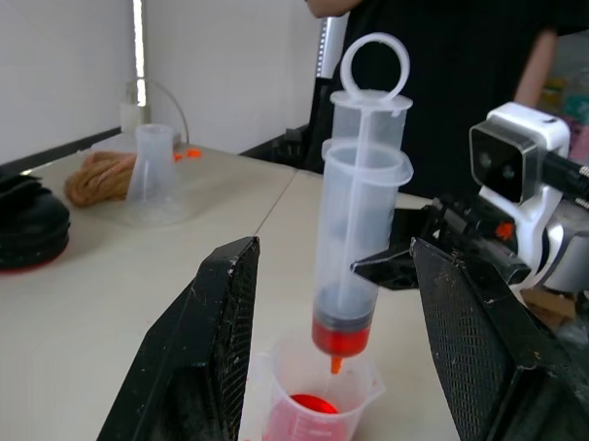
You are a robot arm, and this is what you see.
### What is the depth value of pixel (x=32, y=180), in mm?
437 millimetres from the camera.

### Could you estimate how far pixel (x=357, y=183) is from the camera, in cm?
Maybe 19.1 centimetres.

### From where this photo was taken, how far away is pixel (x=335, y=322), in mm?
About 230 millimetres from the camera.

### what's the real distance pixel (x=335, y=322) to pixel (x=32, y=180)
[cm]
Just about 39.9 centimetres.

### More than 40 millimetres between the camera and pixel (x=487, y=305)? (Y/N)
Y

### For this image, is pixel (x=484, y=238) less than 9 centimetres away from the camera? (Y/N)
N

